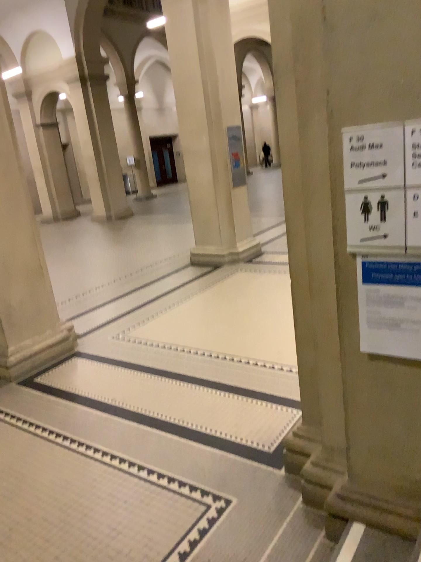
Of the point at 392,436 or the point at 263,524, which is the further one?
the point at 263,524

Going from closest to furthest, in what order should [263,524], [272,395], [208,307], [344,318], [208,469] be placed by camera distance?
[344,318] → [263,524] → [208,469] → [272,395] → [208,307]

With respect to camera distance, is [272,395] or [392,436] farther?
[272,395]

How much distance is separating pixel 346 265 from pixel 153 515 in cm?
164

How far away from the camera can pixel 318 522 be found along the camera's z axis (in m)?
2.24

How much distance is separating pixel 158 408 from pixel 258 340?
4.02ft

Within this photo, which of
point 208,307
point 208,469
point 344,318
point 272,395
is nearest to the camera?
point 344,318

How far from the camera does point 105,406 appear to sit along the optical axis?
3389 mm

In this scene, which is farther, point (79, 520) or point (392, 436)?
point (79, 520)

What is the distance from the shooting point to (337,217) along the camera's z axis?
1.83 meters

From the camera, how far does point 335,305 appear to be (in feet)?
6.50

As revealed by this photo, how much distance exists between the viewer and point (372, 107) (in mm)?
1615

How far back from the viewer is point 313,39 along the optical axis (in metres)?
1.72

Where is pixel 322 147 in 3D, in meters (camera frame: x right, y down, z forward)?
(0.46, -0.52, 1.89)

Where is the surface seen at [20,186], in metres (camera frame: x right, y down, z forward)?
(-1.76, -0.82, 4.32)

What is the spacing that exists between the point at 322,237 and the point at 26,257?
10.5 feet

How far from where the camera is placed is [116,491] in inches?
102

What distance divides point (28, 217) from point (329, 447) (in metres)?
3.38

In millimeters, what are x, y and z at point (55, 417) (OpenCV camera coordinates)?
(-1151, 1058, 3457)

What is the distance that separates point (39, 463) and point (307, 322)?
1913 mm

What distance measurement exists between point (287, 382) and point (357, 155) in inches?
89.4

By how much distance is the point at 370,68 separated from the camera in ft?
5.21

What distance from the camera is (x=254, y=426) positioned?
3127 millimetres
